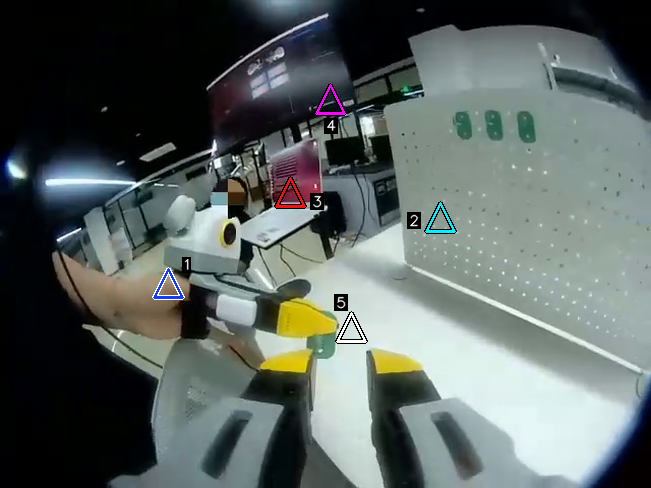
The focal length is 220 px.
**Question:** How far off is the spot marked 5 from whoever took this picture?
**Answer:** About 38.2 cm

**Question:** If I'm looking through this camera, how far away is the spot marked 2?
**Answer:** About 36.9 cm

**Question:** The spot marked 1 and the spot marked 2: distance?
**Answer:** About 42.1 cm

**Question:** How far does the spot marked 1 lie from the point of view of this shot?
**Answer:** About 14.8 cm

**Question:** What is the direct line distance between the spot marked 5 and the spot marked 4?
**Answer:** About 58.1 cm

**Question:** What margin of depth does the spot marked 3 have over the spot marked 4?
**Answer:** About 30.5 cm

